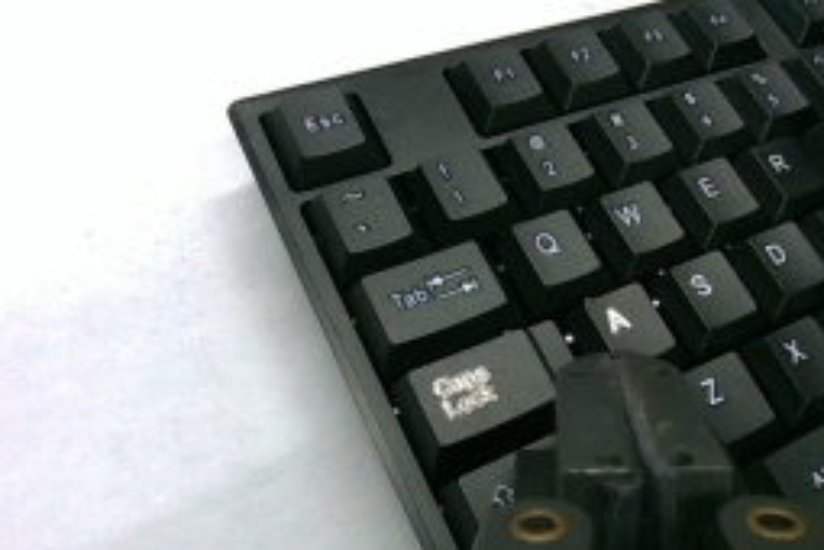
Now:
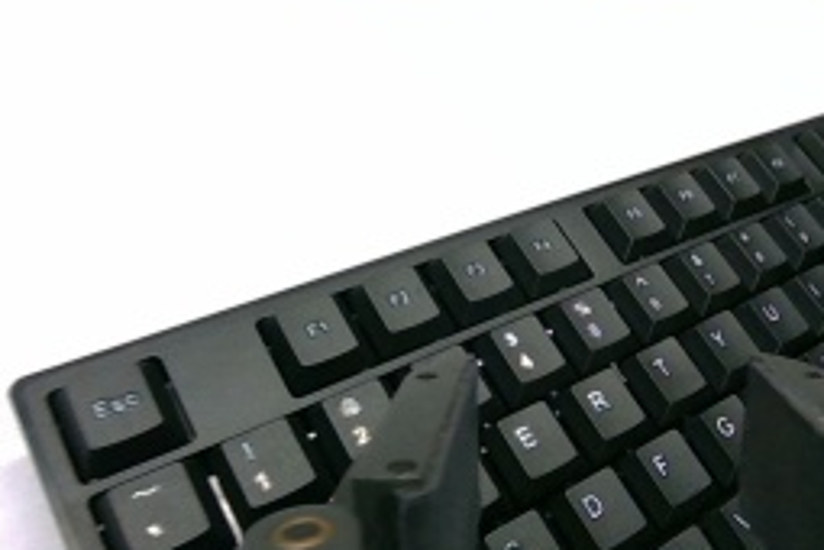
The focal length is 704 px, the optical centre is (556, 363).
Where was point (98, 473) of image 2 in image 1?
[309, 185]
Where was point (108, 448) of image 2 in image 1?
[318, 158]
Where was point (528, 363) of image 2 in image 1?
[708, 122]
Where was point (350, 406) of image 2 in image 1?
[538, 142]
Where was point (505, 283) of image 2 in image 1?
[683, 49]
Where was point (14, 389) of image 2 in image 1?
[231, 110]
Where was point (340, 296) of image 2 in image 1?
[525, 52]
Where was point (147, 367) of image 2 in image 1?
[348, 99]
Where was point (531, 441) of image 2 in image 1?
[714, 194]
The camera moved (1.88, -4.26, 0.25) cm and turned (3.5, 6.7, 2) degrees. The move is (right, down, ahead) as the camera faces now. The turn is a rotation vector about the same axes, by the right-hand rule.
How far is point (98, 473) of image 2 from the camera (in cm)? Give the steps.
Same point in image 1: (309, 185)
Lens distortion: small
Without the rotation = (309, 185) rotated by (-3.5, -6.7, -2) degrees = (211, 233)
Shift in y = 233 − 473 = -240 px
Pixels from centre = 233 − 363 = -130 px
Depth = (focal length × move down − pixels from centre × move ahead) ÷ shift = (704 × (-4.26) − (-130) × 0.25) ÷ (-240) = (-2999.04 − (-32.5)) ÷ (-240) = -2966.54 ÷ (-240) = 12.4 cm
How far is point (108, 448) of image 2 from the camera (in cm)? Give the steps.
Same point in image 1: (318, 158)
Lens distortion: small
Without the rotation = (318, 158) rotated by (-3.5, -6.7, -2) degrees = (220, 205)
Shift in y = 205 − 448 = -243 px
Pixels from centre = 205 − 363 = -158 px
Depth = (focal length × move down − pixels from centre × move ahead) ÷ shift = (704 × (-4.26) − (-158) × 0.25) ÷ (-243) = (-2999.04 − (-39.5)) ÷ (-243) = -2959.54 ÷ (-243) = 12.2 cm
